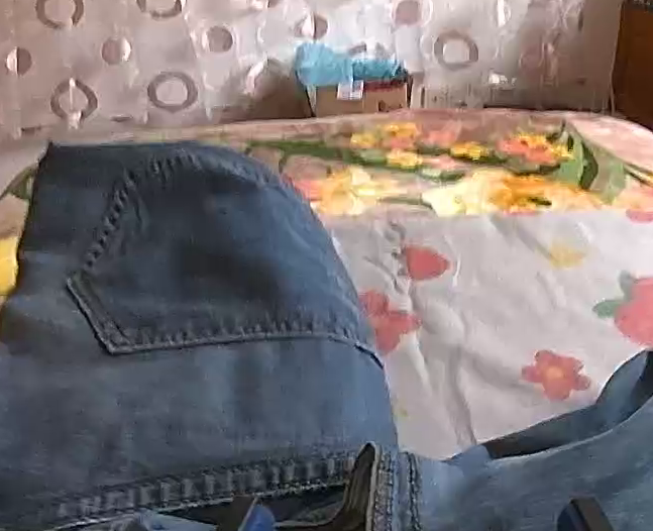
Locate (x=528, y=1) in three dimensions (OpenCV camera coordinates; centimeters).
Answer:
(64.3, -91.5, 189.1)

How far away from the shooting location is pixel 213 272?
11.27 inches

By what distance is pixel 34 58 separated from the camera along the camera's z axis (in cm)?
175.6

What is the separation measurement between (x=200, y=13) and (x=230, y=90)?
0.912 ft

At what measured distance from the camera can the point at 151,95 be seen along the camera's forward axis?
1.907 meters

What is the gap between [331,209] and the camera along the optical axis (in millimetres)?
1048

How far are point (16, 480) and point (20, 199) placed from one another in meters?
1.042

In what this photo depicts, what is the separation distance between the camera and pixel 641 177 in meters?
1.150

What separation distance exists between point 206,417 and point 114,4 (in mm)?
1861

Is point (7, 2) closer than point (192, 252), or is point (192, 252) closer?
point (192, 252)

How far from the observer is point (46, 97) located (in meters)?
1.831

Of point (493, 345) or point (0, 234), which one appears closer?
point (493, 345)

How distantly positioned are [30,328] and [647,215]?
1.362 feet

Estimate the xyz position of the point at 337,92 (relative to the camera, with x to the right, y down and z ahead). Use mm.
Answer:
(23, -521, 1818)

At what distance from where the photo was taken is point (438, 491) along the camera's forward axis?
15.8 cm

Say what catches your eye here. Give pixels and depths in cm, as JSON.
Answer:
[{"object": "strawberry-print sheet", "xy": [526, 309], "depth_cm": 33.0}]

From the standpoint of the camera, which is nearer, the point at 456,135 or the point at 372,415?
the point at 372,415

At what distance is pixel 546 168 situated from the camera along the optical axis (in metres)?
1.174
